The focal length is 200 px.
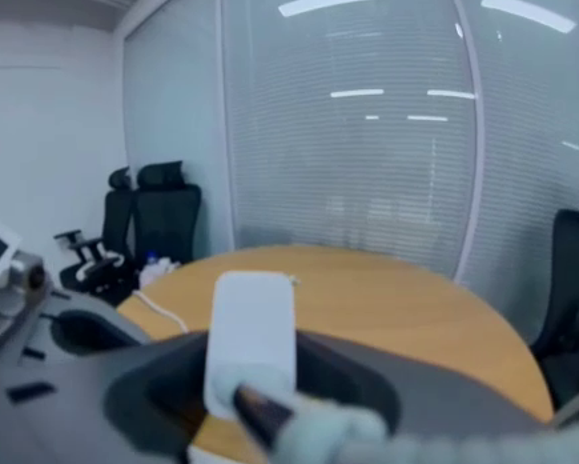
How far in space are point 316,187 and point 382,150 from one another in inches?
11.59

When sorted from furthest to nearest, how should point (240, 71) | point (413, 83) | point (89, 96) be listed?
point (89, 96)
point (240, 71)
point (413, 83)

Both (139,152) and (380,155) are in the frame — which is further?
(139,152)

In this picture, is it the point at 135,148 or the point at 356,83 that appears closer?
the point at 356,83

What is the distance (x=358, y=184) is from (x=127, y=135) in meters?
1.739

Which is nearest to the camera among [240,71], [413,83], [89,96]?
[413,83]

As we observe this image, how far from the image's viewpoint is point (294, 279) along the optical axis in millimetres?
562

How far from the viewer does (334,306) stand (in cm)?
47.1

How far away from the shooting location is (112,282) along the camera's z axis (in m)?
1.072

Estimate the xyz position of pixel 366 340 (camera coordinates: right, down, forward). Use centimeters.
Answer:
(15.7, 21.0, 36.3)

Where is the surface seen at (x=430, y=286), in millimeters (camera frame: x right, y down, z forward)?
(439, 161, 563)

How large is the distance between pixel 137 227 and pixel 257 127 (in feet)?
3.133

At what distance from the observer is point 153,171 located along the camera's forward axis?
1.005m

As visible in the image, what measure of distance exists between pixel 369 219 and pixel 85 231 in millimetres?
2019

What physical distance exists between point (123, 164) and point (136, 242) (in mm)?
870

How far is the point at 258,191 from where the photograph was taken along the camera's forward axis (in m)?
0.941

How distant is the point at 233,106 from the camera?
0.851 metres

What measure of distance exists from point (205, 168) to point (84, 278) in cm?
107.8

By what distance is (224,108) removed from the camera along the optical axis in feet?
2.839

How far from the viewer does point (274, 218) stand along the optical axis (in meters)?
0.950

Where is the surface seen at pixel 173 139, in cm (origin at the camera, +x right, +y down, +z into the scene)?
(-70.2, -58.9, 104.7)

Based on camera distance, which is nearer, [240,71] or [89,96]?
[240,71]

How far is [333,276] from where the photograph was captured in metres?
0.612
